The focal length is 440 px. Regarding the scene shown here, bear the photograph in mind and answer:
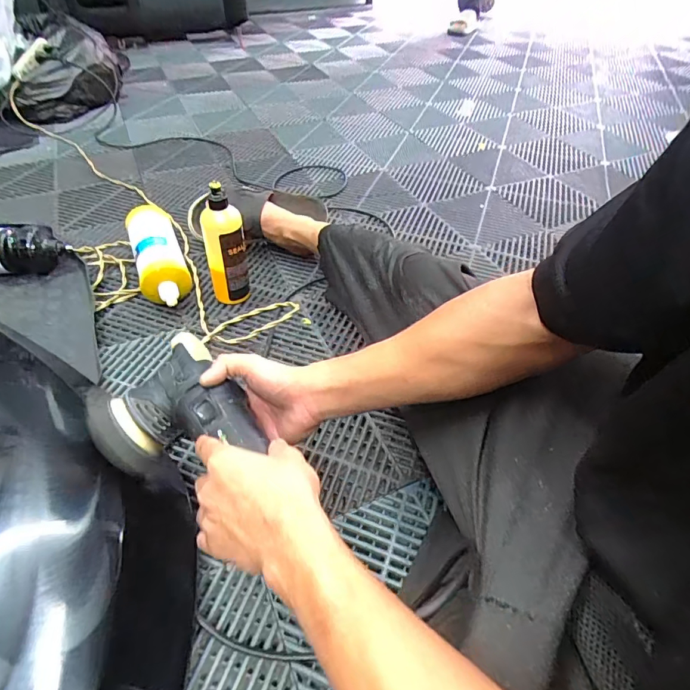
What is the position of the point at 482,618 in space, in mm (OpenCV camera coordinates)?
(99, 197, 329)

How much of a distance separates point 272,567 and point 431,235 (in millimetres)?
791

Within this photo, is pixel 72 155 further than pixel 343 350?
Yes

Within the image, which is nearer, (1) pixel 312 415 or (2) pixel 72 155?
(1) pixel 312 415

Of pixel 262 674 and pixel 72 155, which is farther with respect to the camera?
pixel 72 155

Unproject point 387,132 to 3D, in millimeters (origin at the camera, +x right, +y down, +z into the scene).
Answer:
(125, -626, 1289)

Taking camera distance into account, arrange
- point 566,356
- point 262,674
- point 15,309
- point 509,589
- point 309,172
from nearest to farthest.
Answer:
point 509,589 → point 566,356 → point 262,674 → point 15,309 → point 309,172

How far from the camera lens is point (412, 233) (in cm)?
95.4

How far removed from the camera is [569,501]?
0.36 meters

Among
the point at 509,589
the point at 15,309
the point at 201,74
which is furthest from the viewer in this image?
the point at 201,74

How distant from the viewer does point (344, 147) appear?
48.59 inches

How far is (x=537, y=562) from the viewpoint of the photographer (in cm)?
34.1

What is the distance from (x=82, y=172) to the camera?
1088mm

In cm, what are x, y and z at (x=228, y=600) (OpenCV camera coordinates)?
(-12.4, 27.0, 47.4)

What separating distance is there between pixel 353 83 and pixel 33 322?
53.55 inches

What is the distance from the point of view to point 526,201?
1.06 metres

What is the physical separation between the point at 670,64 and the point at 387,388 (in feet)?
7.35

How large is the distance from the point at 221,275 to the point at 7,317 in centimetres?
35.5

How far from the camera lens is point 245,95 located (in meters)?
1.45

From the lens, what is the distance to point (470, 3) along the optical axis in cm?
206.2

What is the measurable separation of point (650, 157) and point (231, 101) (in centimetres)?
126.0

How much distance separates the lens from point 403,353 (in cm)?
42.2

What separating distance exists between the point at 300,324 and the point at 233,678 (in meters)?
0.48
